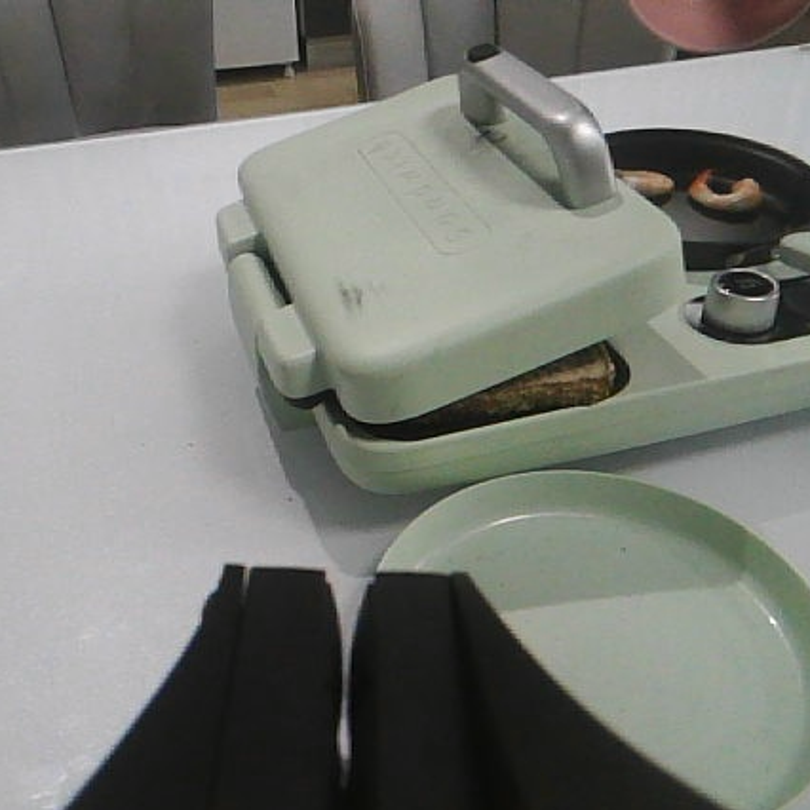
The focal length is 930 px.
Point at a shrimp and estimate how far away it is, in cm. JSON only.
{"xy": [744, 198], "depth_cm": 58.5}
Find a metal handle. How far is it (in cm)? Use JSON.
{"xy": [495, 80], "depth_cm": 46.8}
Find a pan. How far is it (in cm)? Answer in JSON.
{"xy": [719, 238], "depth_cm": 55.2}
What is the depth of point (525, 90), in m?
0.449
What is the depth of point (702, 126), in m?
0.847
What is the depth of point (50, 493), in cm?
48.0
